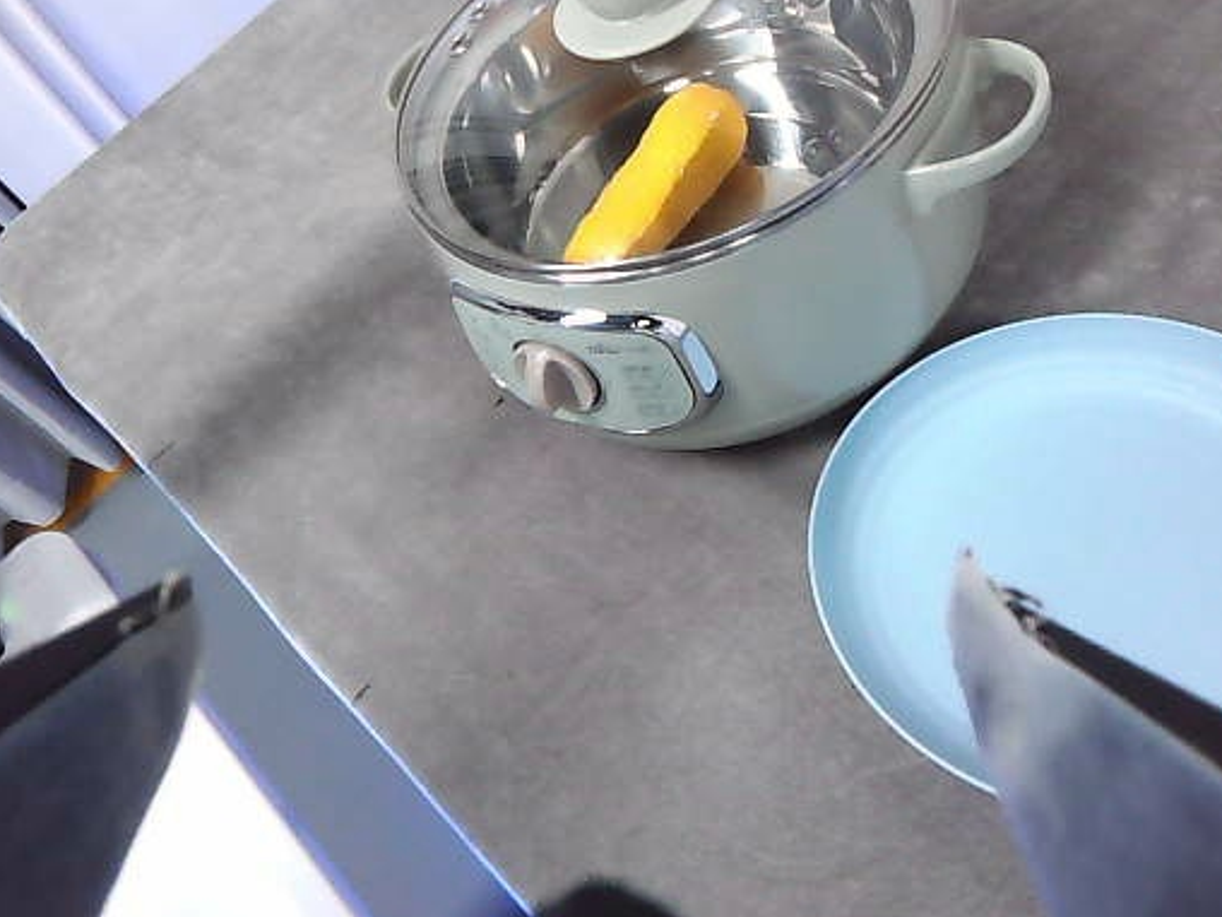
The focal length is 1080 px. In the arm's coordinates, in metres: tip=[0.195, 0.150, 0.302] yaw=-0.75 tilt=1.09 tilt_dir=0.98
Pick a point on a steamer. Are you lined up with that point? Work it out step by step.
Steamer: pixel (710, 210)
Spot straight below the gripper: below the picture
Offset right in the picture: about -0.005 m
Offset up in the picture: about 0.329 m
Picture right, in the arm's axes = (cos(yaw), sin(yaw)) = (cos(-0.75), sin(-0.75)) = (0.732, -0.682)
Picture up, in the arm's axes = (-sin(yaw), cos(yaw)) = (0.682, 0.732)
Move = offset right * picture right + offset up * picture up = -0.005 * (0.732, -0.682) + 0.329 * (0.682, 0.732) = (0.221, 0.244) m
Target = tip + move = (0.195, 0.150) + (0.221, 0.244) = (0.416, 0.394) m
Distance to move = sqrt(0.221^2 + 0.244^2) = 0.329 m
Lined up (within 0.02 m)? 0.329 >= 0.02, so no
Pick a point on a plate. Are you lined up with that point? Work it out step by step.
Plate: pixel (1095, 521)
Spot straight below the gripper: below the picture
Offset right in the picture: about 0.121 m
Offset up in the picture: about 0.161 m
Picture right, in the arm's axes = (cos(yaw), sin(yaw)) = (cos(-0.75), sin(-0.75)) = (0.732, -0.682)
Picture up, in the arm's axes = (-sin(yaw), cos(yaw)) = (0.682, 0.732)
Move = offset right * picture right + offset up * picture up = 0.121 * (0.732, -0.682) + 0.161 * (0.682, 0.732) = (0.198, 0.035) m
Target = tip + move = (0.195, 0.150) + (0.198, 0.035) = (0.393, 0.185) m
Distance to move = sqrt(0.198^2 + 0.035^2) = 0.201 m
Lined up (within 0.02 m)? 0.201 >= 0.02, so no
